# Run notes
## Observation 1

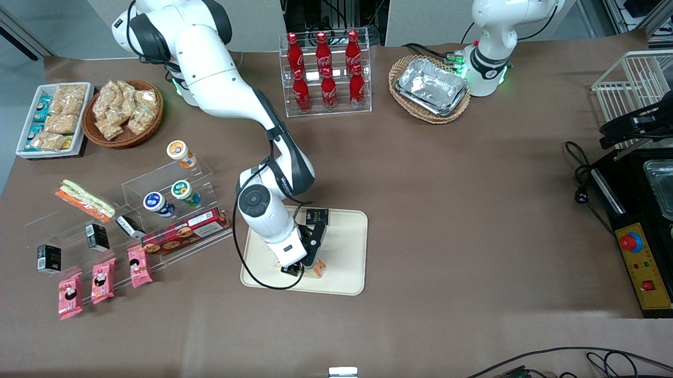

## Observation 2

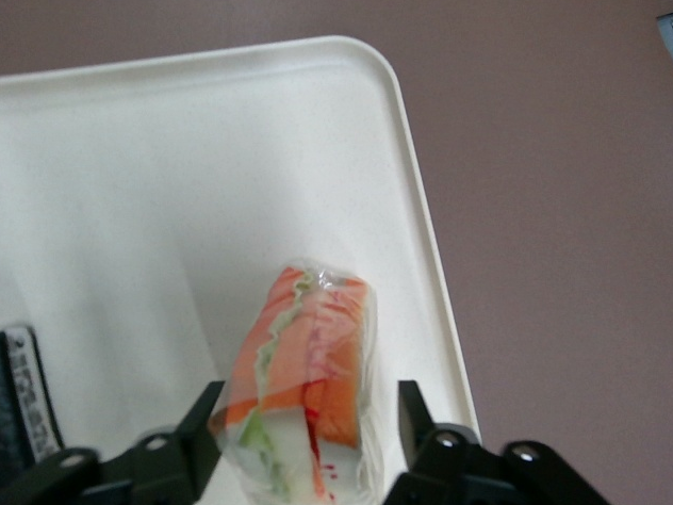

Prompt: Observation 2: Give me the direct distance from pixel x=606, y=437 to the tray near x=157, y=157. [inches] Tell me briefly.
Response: Estimated: 11.7 inches.

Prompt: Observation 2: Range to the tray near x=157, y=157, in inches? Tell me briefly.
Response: 8.6 inches.

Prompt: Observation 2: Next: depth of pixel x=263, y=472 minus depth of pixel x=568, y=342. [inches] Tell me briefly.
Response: Estimated -4.6 inches.

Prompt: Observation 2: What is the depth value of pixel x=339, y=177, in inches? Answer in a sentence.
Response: It's 9.0 inches away.

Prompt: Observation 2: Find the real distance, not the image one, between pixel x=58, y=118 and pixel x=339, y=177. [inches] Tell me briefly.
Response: About 5.9 inches, straight-line.

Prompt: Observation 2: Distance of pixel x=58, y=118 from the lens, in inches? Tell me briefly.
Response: Roughly 8.4 inches from the viewpoint.

